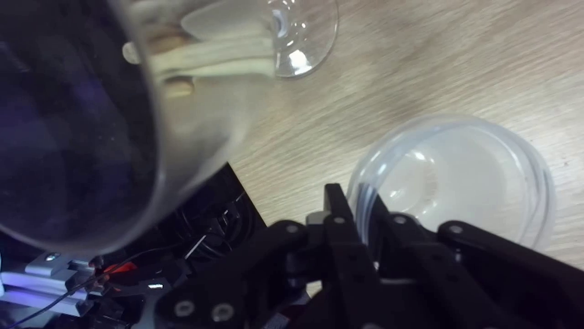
<question>45 mm — is the point at (482,250) closer than that to the camera? Reply YES or NO.</question>
<answer>NO</answer>
<question>Give me the depth of the point at (472,86). I need it in millimeters. Roughly is fine. Number only.</question>
<answer>229</answer>
<question>Tell me how far it is between the point at (465,94) and the point at (472,86). I need it in millimeters. Roughly is fine. Number only.</question>
<answer>7</answer>
<question>the point at (564,21) further than 100 mm from cam
Reply YES or NO.</question>
<answer>YES</answer>
<question>Is the point at (465,94) more in the foreground than the point at (270,241)? Reply YES or NO.</question>
<answer>NO</answer>
<question>Find out if the point at (501,32) is farther than 300 mm from the camera
Reply YES or NO.</question>
<answer>NO</answer>
<question>I want to know how far the point at (287,28) is from the camera. I need it in millimeters. Roughly is fine. Number only.</question>
<answer>242</answer>
